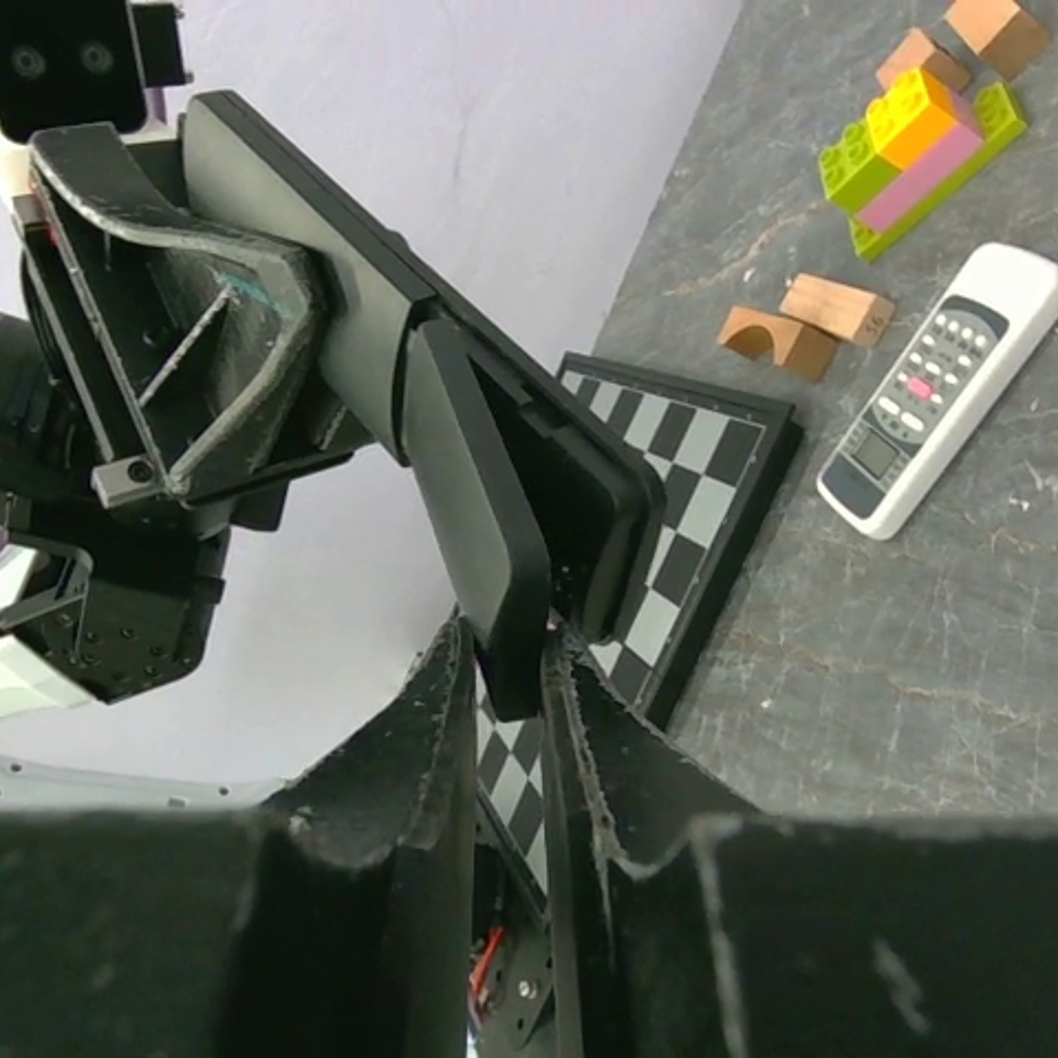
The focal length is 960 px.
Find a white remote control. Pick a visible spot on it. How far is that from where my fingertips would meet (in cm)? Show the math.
Where the fingertips would meet: at (511, 639), depth ≈ 15.0 cm
White remote control: at (1003, 303), depth ≈ 39.2 cm
Forward = object depth - fingertip depth = 39.2 - 15.0 = 24.2 cm
Right of the fingertips ≈ 20.1 cm
Down from the fingertips ≈ -11.2 cm
Distance = sqrt(forward^2 + right^2 + down^2) = sqrt(24.2^2 + 20.1^2 + (-11.2)^2) = 33.4 cm
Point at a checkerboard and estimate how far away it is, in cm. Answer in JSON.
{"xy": [717, 435], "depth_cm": 53.8}
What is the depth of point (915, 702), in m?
0.38
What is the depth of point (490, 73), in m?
0.78
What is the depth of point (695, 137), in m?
0.74
